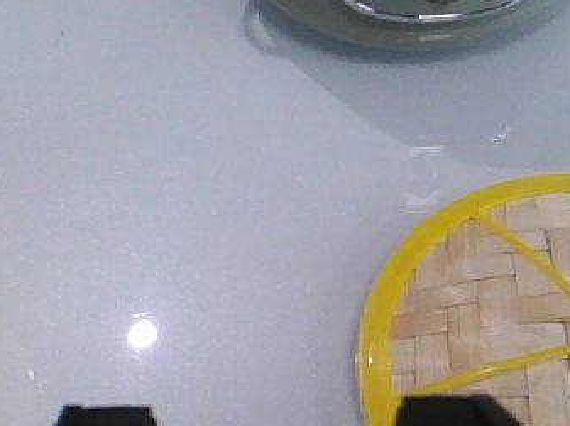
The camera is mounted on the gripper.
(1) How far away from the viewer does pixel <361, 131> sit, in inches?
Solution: Looks like 19.8 inches.
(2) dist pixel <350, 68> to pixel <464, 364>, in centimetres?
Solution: Approximately 23.2 centimetres.
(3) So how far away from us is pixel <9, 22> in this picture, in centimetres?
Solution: About 58.0 centimetres from the camera.
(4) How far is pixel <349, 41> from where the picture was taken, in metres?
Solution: Roughly 0.518 metres.
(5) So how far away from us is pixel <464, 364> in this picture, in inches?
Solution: Pixel <464, 364> sits about 14.6 inches away.
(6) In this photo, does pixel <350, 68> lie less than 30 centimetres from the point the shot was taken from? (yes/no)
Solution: no
